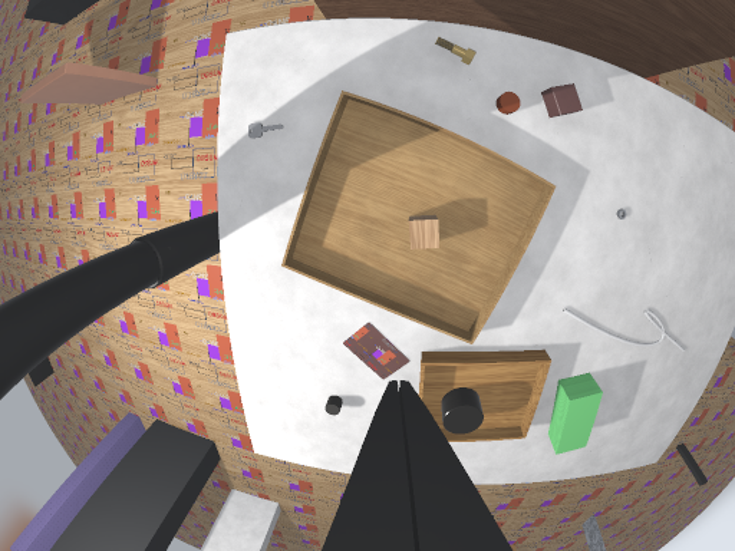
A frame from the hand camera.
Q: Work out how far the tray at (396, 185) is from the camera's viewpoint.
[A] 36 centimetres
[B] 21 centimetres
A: [A]
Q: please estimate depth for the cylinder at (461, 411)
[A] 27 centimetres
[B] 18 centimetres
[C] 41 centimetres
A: [C]
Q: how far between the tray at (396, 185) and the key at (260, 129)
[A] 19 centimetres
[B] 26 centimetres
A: [A]
